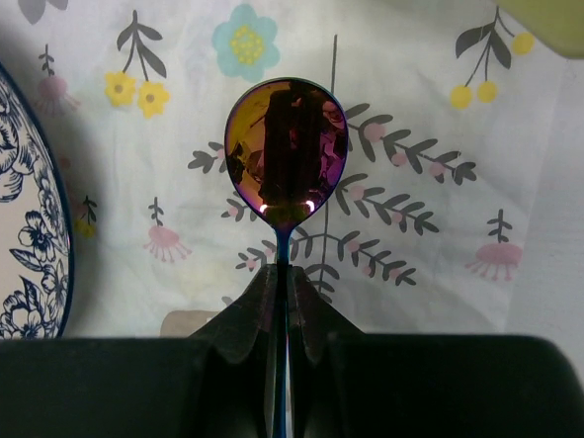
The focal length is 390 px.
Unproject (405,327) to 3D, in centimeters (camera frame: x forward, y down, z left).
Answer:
(16.6, 4.6, -4.8)

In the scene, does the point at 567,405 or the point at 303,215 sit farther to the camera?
the point at 303,215

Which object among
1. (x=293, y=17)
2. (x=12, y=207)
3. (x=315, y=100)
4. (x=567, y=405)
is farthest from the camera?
(x=12, y=207)

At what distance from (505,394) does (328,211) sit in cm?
12.9

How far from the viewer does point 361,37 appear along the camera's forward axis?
0.142 meters

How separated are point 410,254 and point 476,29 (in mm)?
85

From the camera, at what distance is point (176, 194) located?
167mm

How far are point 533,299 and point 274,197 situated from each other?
0.367 feet

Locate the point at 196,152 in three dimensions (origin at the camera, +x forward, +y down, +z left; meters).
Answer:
(0.162, -0.028, 0.040)

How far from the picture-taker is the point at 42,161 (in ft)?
0.517

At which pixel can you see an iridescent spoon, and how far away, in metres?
[286, 152], 0.123 metres

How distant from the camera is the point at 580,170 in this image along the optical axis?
14.2 centimetres

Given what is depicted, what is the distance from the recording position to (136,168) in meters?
0.167

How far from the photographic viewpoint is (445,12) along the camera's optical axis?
0.449 feet

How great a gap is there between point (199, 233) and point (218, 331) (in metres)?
0.092

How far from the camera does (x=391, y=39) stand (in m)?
0.141

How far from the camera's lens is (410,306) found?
163 mm

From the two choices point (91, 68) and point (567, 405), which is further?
point (91, 68)
